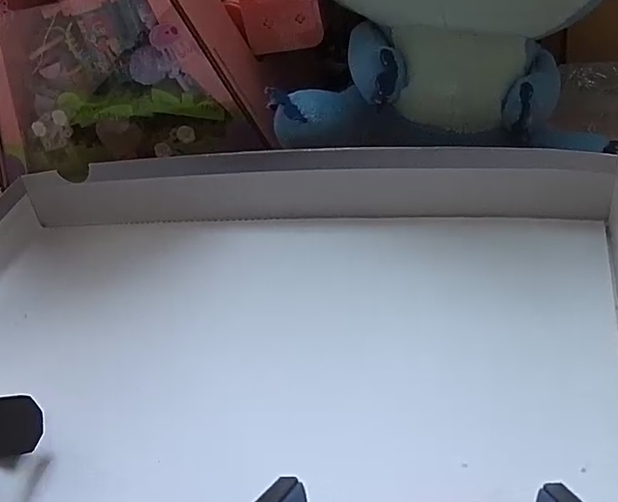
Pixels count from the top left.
Is the spot at (x=390, y=244) or is the spot at (x=134, y=147) the farther one from the camera? My answer is the spot at (x=134, y=147).
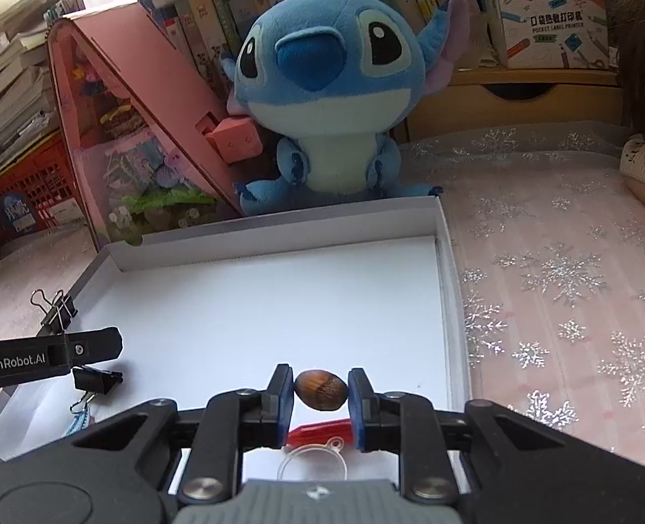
Is the spot at (x=463, y=387) or is the spot at (x=602, y=149) the farther one from the camera? My answer is the spot at (x=602, y=149).
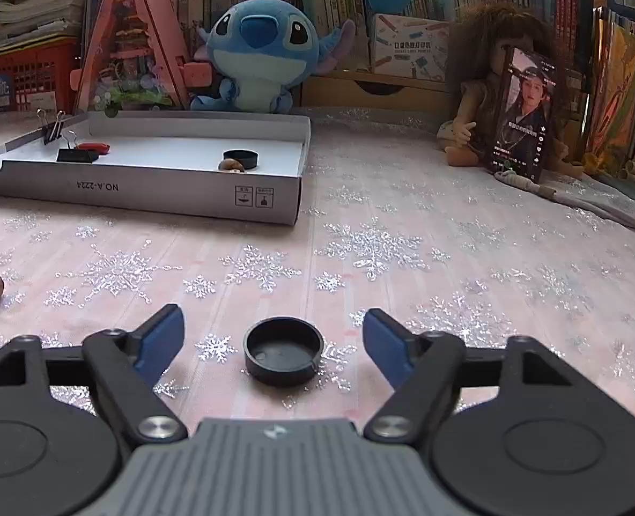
Is the spot at (x=340, y=234) or is the spot at (x=75, y=18) the farther one from the camera? My answer is the spot at (x=75, y=18).
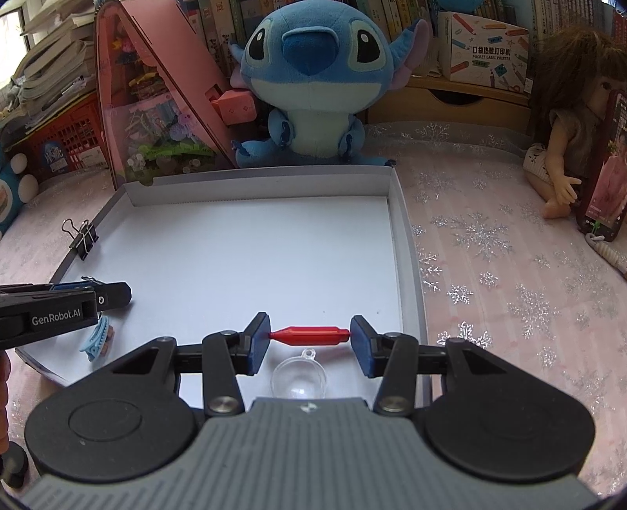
Is the spot at (x=234, y=117) or is the spot at (x=73, y=268) the farther one from the camera? My answer is the spot at (x=234, y=117).
